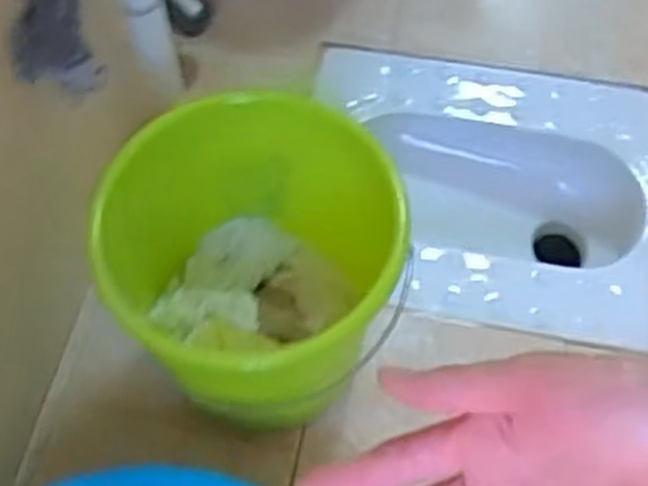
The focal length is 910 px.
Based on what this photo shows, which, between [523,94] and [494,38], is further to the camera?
[494,38]

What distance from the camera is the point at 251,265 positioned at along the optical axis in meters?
1.11

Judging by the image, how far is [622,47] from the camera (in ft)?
4.57

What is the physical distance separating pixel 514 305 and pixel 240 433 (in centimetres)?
39.0

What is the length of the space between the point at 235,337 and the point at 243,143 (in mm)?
217

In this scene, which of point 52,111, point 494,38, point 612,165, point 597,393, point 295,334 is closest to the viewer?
point 597,393

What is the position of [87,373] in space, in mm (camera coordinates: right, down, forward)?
(-287, 158, 1107)

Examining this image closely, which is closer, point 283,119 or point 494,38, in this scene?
point 283,119

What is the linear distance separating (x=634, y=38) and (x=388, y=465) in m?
1.20

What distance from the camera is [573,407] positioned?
1.093 ft

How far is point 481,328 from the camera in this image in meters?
1.18

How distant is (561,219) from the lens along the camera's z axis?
1402 millimetres

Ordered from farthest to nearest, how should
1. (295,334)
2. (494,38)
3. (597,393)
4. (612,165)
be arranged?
(494,38)
(612,165)
(295,334)
(597,393)

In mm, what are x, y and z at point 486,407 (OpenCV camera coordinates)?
(62, 62, 350)

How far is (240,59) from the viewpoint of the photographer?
137.7cm

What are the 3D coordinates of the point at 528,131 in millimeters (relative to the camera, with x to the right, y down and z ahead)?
(302, -166, 1346)

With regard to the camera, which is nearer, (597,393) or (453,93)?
(597,393)

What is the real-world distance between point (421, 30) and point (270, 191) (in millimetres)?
721

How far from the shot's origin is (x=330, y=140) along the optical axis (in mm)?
990

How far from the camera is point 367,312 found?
866 millimetres

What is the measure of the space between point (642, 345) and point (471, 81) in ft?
1.50

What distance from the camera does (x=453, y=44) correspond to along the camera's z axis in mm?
1656

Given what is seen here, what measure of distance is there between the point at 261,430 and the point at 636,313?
510 millimetres
